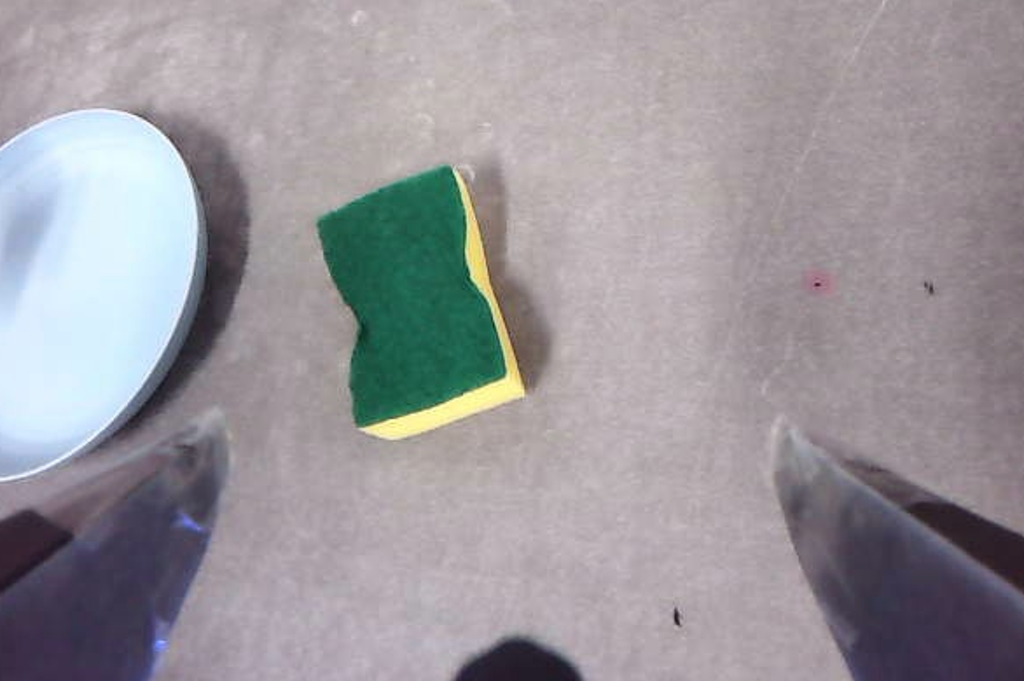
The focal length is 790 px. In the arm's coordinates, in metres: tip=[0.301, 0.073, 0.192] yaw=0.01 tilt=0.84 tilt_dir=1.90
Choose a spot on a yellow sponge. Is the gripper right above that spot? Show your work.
Yellow sponge: pixel (425, 302)
Where the gripper would land: (658, 545)
Gap right in the picture ≈ -0.082 m
Gap up in the picture ≈ 0.092 m
Picture right, in the arm's axes = (cos(yaw), sin(yaw)) = (cos(0.01), sin(0.01)) = (1.000, 0.010)
Picture up, in the arm's axes = (-sin(yaw), cos(yaw)) = (-0.010, 1.000)
Move = gap right · picture right + gap up · picture up = -0.082 · (1.000, 0.010) + 0.092 · (-0.010, 1.000) = (-0.083, 0.091) m
Target = tip + move = (0.301, 0.073) + (-0.083, 0.091) = (0.218, 0.164) m
Length of the move = √((-0.083)² + 0.091²) = 0.123 m
Lined up (within 0.02 m)? 0.123 ≥ 0.02, so no
